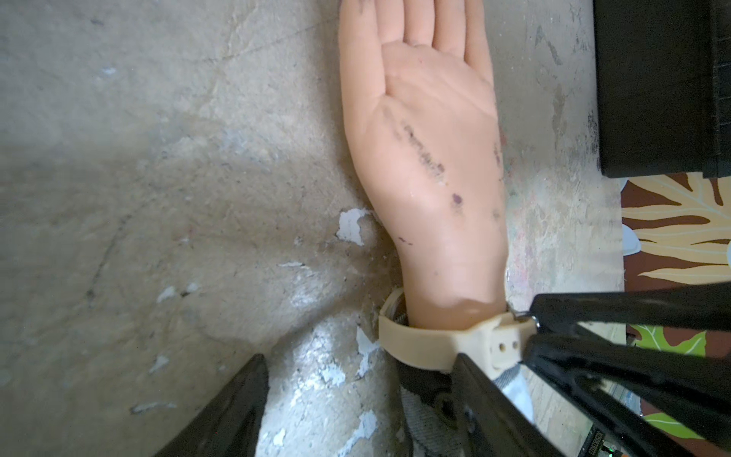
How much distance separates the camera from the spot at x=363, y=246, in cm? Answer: I'd estimate 12.7 centimeters.
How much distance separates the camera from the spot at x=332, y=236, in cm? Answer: I'd estimate 11.7 centimeters.
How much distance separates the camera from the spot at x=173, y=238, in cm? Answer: I'd estimate 8.3 centimeters.
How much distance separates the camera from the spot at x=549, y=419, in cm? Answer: I'd estimate 26.5 centimeters.
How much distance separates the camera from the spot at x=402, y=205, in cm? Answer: I'd estimate 9.8 centimeters.
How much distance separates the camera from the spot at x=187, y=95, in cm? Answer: I'd estimate 8.5 centimeters.
